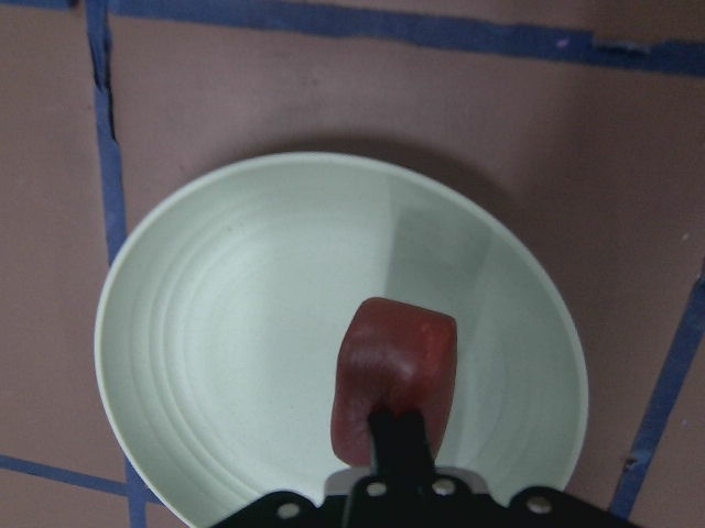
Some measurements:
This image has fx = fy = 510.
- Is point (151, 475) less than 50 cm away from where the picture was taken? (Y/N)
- Y
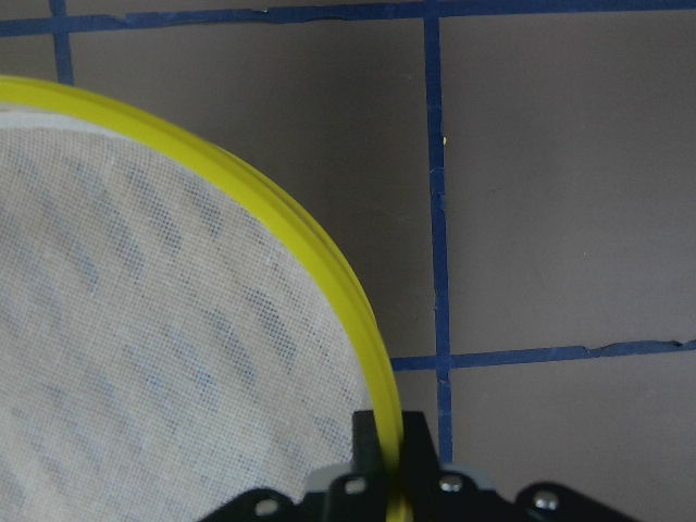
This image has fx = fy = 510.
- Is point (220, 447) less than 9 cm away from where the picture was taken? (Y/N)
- N
